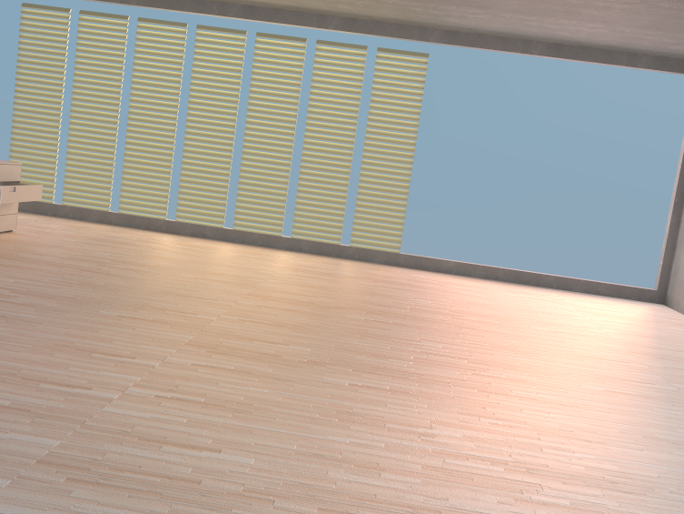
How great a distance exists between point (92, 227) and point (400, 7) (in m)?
3.76

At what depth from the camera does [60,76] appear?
341 inches

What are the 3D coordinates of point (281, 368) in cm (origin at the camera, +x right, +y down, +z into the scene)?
(-28, 52, 374)

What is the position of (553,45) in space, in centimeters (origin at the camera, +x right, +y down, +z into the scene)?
(214, -213, 823)

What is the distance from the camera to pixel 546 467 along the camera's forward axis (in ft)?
9.53

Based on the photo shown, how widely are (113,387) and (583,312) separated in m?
4.92

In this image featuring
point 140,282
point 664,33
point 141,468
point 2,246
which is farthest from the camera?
point 664,33

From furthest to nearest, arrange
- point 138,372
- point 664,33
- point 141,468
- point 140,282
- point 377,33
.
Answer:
1. point 377,33
2. point 664,33
3. point 140,282
4. point 138,372
5. point 141,468

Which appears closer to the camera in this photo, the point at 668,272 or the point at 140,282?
the point at 140,282

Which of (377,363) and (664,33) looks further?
(664,33)

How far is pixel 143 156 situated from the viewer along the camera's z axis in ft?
28.4

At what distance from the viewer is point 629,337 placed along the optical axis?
601cm

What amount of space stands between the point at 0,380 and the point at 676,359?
13.9ft

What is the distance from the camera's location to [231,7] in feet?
27.6

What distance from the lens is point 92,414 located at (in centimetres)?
278

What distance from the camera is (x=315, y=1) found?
7.72 metres

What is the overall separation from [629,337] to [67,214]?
5.92 m

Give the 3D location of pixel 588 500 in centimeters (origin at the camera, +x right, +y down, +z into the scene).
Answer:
(81, 80, 264)

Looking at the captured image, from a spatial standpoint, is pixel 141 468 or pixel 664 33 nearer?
pixel 141 468

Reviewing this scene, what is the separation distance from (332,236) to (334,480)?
6.19 metres

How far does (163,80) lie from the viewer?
8.56m

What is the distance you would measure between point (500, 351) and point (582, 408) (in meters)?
1.09

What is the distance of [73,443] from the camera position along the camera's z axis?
8.20 ft
